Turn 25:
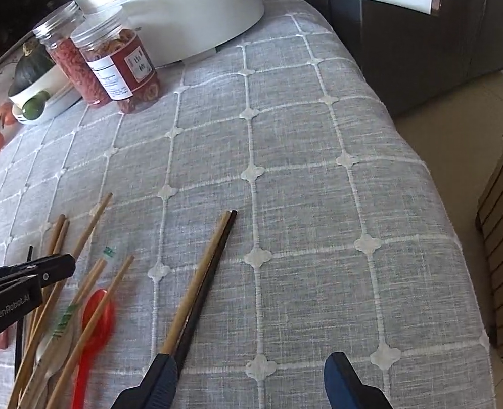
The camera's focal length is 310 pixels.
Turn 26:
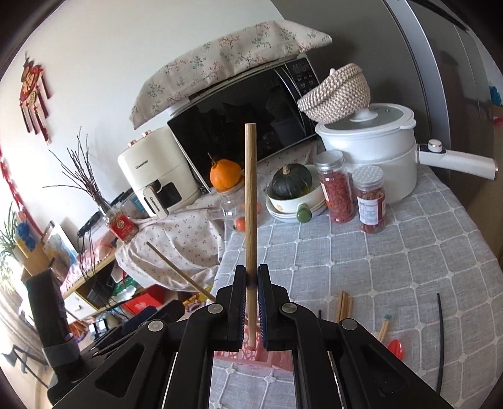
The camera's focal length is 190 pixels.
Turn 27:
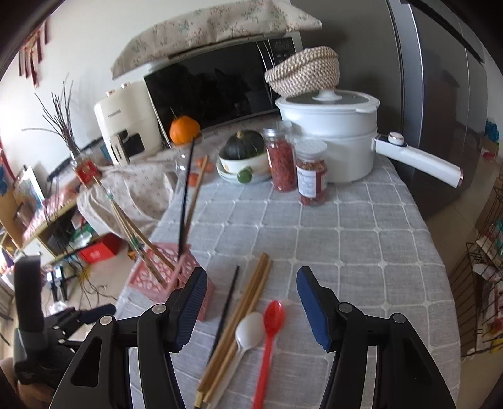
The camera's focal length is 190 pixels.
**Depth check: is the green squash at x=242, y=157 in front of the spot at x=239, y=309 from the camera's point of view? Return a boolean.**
False

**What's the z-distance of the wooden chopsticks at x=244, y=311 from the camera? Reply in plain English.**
The wooden chopsticks at x=244, y=311 sits 244 millimeters from the camera.

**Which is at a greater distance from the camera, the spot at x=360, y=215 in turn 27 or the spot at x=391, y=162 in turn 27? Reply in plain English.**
Looking at the spot at x=360, y=215 in turn 27 and the spot at x=391, y=162 in turn 27, the one further back is the spot at x=391, y=162 in turn 27.

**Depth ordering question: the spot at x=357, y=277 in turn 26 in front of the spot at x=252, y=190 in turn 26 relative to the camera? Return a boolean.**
False

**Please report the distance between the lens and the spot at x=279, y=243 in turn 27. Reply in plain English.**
In camera coordinates, the spot at x=279, y=243 in turn 27 has a depth of 322 millimeters.

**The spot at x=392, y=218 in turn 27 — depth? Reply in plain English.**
The camera sees the spot at x=392, y=218 in turn 27 at a depth of 291 millimeters.

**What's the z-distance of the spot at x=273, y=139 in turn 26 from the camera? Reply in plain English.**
Looking through the camera, the spot at x=273, y=139 in turn 26 is about 525 millimeters away.

